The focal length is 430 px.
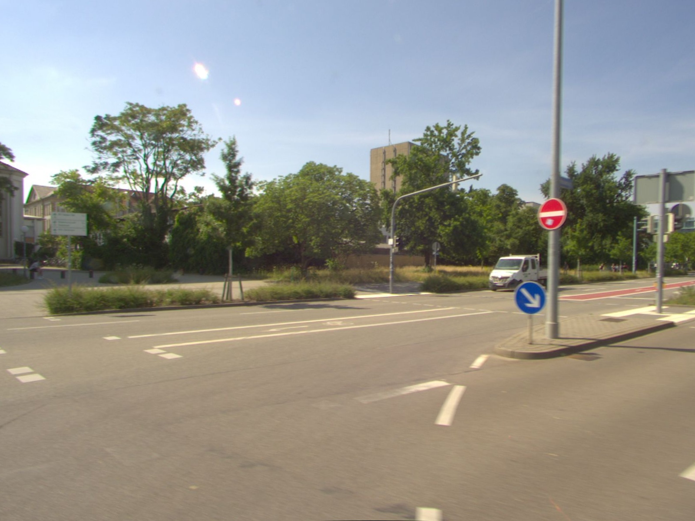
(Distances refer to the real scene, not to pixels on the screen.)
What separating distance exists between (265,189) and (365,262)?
2305 centimetres

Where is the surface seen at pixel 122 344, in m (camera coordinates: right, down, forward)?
(-4.52, 1.63, 8.84)

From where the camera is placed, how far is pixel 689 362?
6.63 m

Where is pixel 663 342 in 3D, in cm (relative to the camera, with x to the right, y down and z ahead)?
(655, 164, 845)

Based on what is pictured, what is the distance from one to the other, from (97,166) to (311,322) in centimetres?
3972

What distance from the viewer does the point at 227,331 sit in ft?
35.5

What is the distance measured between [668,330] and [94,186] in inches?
2220

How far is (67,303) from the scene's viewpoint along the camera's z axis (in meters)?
15.2

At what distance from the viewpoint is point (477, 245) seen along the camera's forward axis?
3738cm

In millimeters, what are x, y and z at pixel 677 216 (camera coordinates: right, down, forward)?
(10510, -1338, 13014)

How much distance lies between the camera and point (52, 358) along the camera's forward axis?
7467 mm

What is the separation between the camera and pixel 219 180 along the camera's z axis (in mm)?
18339

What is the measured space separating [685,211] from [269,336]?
44.1ft

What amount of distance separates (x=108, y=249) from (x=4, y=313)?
112 feet

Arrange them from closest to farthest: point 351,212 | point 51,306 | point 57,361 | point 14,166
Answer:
point 57,361 < point 51,306 < point 351,212 < point 14,166

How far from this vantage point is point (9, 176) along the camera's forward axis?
258 feet

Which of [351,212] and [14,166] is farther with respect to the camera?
[14,166]

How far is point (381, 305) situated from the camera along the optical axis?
60.3ft

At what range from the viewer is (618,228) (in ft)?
227

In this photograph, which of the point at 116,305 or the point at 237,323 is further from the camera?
the point at 116,305

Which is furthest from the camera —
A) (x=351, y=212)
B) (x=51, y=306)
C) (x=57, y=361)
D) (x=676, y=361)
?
(x=351, y=212)

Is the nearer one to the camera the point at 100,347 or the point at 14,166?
the point at 100,347

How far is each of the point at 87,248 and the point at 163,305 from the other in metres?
36.4
